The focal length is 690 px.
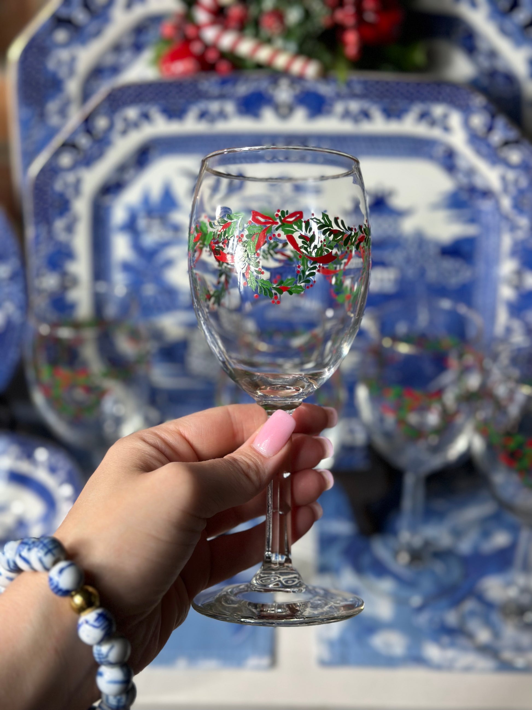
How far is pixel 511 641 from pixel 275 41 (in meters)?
0.69

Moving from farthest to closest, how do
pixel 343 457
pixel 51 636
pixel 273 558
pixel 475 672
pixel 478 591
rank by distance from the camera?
1. pixel 343 457
2. pixel 478 591
3. pixel 475 672
4. pixel 273 558
5. pixel 51 636

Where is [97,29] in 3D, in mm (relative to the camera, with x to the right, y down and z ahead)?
(-210, -404, 858)

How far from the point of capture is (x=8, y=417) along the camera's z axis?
0.91 meters

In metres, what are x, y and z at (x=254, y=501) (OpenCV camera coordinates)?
(-0.01, 0.11, 0.50)

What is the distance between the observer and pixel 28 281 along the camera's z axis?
0.92 metres

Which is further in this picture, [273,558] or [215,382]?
[215,382]

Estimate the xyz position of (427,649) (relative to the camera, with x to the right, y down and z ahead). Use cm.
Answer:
(14, 26, 60)

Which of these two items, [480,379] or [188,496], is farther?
[480,379]

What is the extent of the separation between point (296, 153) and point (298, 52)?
0.50 m

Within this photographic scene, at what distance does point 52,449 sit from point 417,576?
0.42 metres

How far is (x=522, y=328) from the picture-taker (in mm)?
825

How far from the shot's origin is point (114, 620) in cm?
33

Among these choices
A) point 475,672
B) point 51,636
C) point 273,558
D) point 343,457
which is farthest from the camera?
point 343,457

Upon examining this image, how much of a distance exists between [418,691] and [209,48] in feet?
2.37

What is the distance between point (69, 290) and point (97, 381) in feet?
0.50

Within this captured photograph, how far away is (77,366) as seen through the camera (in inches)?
30.7

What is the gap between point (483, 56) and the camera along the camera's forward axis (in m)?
0.83

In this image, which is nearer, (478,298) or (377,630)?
(377,630)

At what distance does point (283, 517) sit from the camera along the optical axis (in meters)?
0.42

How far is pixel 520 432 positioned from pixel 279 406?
352 mm

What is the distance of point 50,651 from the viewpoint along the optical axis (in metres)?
0.33

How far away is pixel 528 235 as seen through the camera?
80 cm
